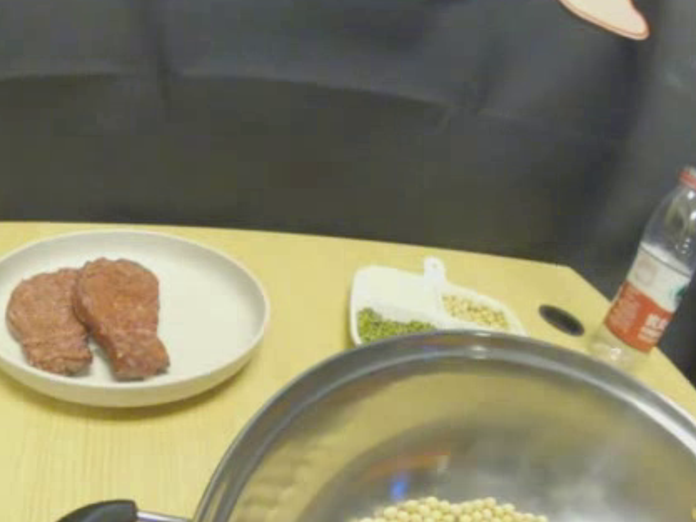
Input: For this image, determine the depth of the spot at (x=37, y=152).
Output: 48.3 centimetres
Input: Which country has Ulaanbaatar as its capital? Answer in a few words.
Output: Mongolia
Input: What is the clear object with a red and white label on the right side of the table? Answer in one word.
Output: Bottle
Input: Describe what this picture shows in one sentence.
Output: A light wooden table holds a plate with two brown pieces that look like meat, a divided white dish of green and pale beans or grains, a labelled plastic bottle, and a shiny metal pan with pale round pieces in it.
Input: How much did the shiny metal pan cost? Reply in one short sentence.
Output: The photo doesn't show what the pan cost, so I can't tell.
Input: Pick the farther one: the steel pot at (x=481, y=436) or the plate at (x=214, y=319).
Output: the plate
